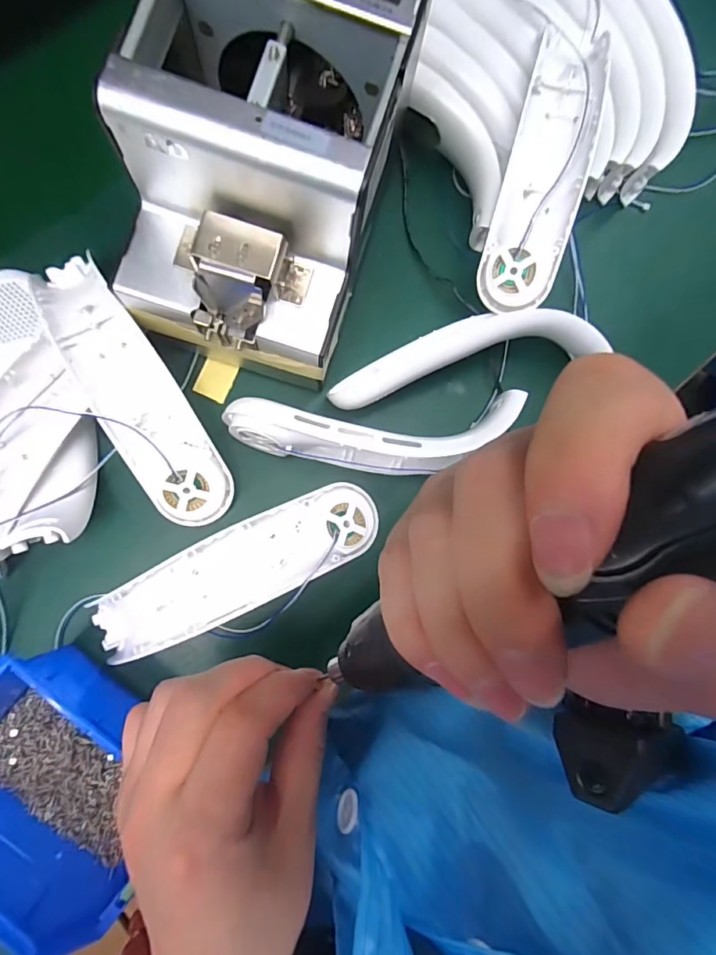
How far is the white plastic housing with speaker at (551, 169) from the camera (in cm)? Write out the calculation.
Edge pixels: (573, 43), (497, 313)
True span ≈ 18.7 cm
Apparent span = √((573 - 497)² + (313 - 43)²) = 280 px
Focal length ≈ 480 px
Depth = focal length × true span / apparent span = 480 × 18.7 / 280 = 32.1 cm
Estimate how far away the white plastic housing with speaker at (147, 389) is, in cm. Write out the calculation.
Edge pixels: (51, 267), (213, 521)
True span ≈ 19.5 cm
Apparent span = √((213 - 51)² + (521 - 267)²) = 301 px
Depth = focal length × true span / apparent span = 480 × 19.5 / 301 = 31.1 cm
